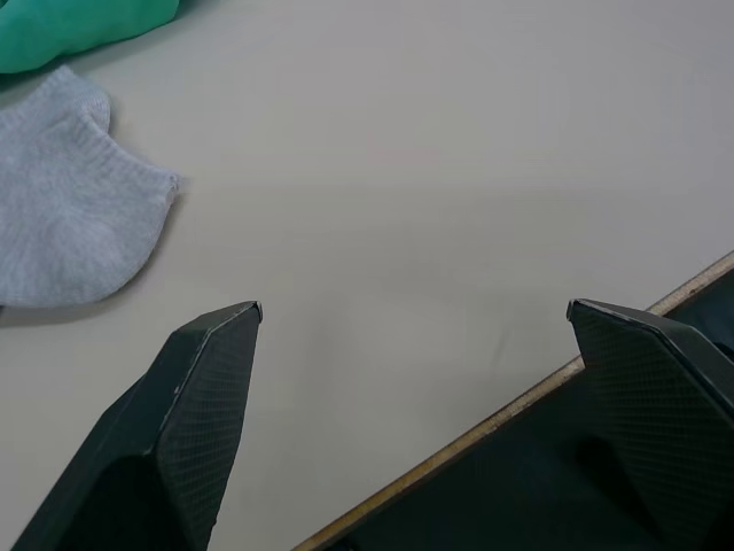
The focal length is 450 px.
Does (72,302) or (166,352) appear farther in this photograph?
(72,302)

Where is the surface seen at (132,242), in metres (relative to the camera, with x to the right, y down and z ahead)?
(-0.086, -0.012, 0.165)

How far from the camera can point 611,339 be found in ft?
0.27

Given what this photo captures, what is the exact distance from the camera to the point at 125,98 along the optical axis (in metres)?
0.24

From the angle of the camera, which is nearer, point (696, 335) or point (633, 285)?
point (696, 335)

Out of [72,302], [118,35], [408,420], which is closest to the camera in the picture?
[408,420]

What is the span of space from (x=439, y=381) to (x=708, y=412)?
64 millimetres

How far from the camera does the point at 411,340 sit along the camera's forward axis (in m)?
0.12

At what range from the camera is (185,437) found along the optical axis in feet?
0.20

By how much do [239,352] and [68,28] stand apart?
0.22 meters

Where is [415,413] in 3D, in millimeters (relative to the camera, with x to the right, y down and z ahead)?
(13, 36, 115)

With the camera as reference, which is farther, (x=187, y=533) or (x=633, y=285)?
(x=633, y=285)

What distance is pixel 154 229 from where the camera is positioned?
16.7 centimetres

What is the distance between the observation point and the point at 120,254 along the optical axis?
163 mm

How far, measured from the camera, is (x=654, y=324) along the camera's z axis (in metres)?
0.07

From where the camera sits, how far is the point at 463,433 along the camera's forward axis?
113mm

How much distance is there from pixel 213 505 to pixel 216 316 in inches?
1.34

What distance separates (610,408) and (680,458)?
0.02 m

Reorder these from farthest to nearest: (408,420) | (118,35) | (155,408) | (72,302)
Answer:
(118,35) → (72,302) → (408,420) → (155,408)

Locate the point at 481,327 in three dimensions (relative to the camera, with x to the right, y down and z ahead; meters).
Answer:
(0.031, 0.014, 0.121)

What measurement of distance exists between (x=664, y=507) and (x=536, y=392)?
4.5 cm

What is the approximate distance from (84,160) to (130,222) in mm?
54

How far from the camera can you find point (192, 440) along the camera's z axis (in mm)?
63
